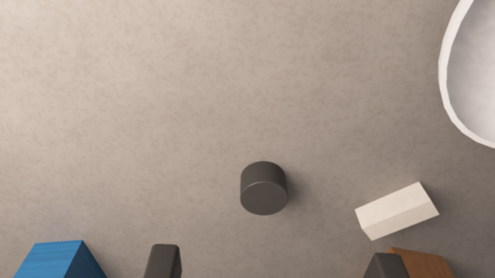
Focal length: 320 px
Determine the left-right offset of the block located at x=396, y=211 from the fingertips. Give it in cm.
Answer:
Probably 10.5 centimeters to the right.
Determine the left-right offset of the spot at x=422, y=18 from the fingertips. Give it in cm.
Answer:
Probably 8.8 centimeters to the right.
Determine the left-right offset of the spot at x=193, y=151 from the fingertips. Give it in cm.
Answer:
Probably 5.0 centimeters to the left.
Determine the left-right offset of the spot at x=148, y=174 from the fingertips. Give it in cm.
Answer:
Probably 8.7 centimeters to the left.
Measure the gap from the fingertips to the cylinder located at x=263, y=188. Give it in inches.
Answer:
Roughly 4.0 inches.
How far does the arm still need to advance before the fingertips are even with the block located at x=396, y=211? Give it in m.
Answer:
I'd say 0.094 meters.
